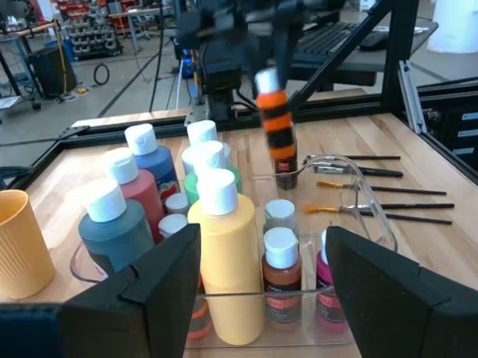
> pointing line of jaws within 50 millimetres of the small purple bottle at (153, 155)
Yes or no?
no
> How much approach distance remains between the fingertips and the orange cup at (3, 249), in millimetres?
~180 millimetres
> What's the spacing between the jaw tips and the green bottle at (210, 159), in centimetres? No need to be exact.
~15 centimetres
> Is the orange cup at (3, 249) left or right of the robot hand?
left
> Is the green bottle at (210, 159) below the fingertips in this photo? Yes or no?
no
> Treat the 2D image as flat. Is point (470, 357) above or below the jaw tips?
below
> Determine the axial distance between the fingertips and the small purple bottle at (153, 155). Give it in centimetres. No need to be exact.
~21 centimetres
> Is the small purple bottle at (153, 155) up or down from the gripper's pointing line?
down
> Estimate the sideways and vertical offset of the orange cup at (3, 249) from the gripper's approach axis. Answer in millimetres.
243 millimetres left, 117 millimetres down
